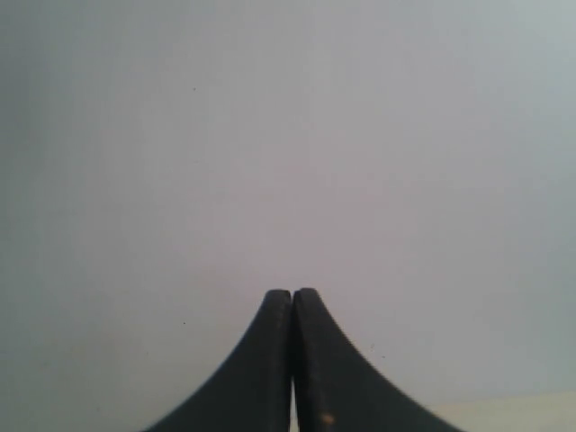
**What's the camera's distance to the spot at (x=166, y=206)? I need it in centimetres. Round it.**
About 70cm from the camera.

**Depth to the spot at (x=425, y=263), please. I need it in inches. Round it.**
The camera is 26in from the spot at (x=425, y=263).

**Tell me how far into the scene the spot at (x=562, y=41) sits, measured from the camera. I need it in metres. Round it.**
0.63m.

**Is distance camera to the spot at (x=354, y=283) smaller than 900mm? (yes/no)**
yes

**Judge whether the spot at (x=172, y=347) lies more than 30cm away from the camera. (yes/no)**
yes

